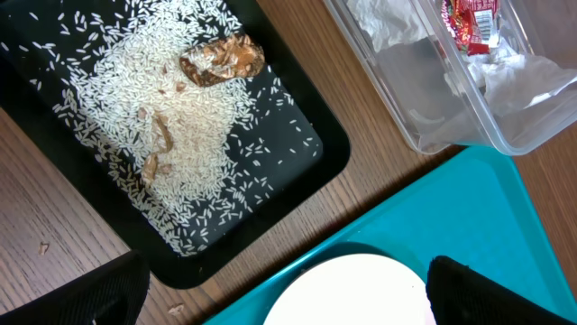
The gap between the jaw tips and the teal tray located at (462, 216) is about 293 millimeters.
The gap between the jaw tips and the black tray located at (183, 272) is about 179 millimeters.
